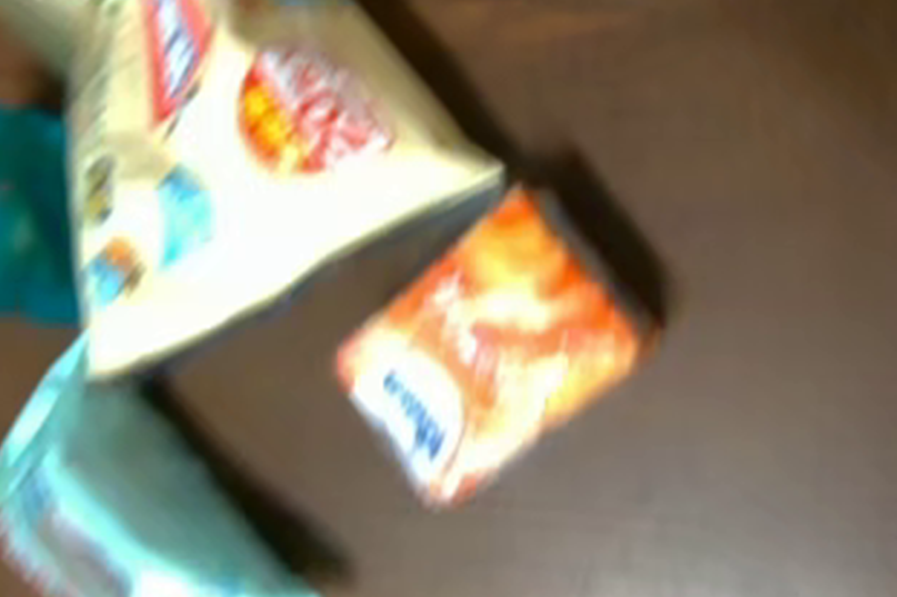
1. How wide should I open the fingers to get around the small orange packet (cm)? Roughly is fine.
5 centimetres
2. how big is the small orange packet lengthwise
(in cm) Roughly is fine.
7 centimetres
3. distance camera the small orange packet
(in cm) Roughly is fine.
23 centimetres
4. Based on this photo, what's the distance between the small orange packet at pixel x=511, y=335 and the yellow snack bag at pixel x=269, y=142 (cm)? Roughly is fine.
8 centimetres
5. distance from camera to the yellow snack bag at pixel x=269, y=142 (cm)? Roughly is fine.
24 centimetres
